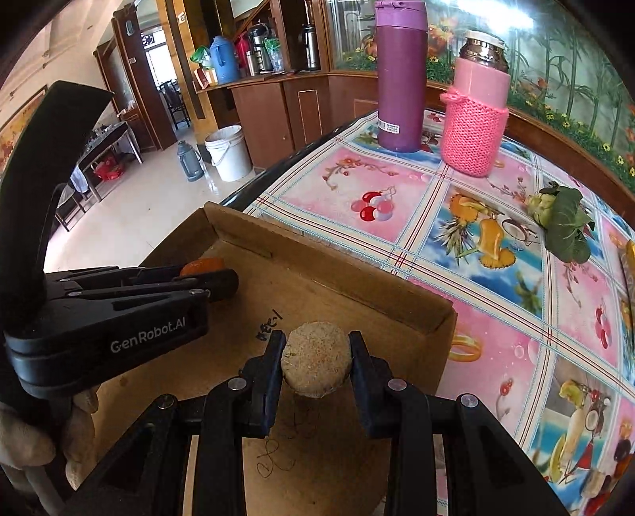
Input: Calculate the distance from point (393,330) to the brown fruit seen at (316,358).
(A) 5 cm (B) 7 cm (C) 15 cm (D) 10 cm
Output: B
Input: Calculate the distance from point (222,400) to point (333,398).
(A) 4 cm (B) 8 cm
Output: B
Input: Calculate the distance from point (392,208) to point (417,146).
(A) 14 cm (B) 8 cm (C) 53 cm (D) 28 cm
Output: A
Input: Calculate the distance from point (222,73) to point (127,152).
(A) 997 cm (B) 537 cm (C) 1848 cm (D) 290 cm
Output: D
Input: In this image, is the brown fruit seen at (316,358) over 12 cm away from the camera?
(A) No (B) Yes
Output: A
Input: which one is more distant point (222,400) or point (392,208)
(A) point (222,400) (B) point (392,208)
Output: B
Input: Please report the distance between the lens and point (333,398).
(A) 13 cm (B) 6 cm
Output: A
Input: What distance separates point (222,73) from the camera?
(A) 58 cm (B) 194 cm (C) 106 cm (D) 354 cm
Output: C
